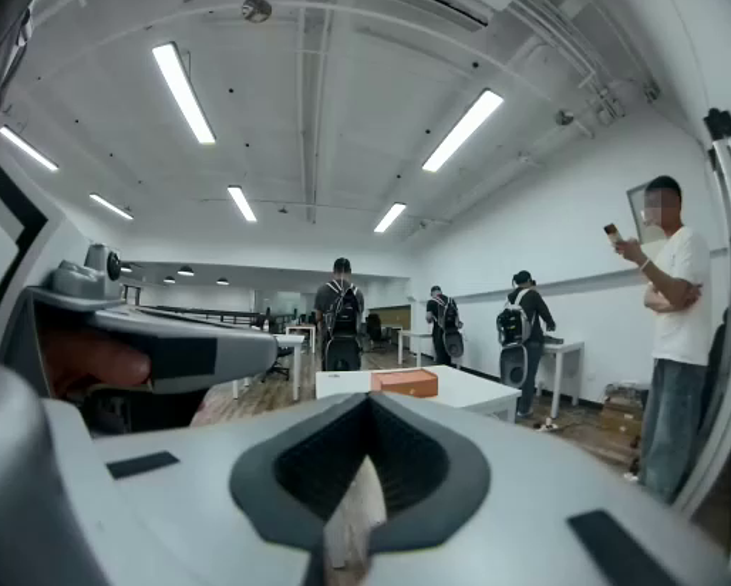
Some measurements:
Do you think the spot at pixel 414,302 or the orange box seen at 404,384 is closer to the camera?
the orange box seen at 404,384
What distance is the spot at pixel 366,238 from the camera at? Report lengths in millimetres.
5357 mm
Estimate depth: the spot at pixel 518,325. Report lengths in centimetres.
187.8 cm
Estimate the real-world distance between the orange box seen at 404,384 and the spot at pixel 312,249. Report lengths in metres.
4.724 m
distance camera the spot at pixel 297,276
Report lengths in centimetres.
539.8 cm
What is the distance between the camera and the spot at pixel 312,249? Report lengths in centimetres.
503.7 cm
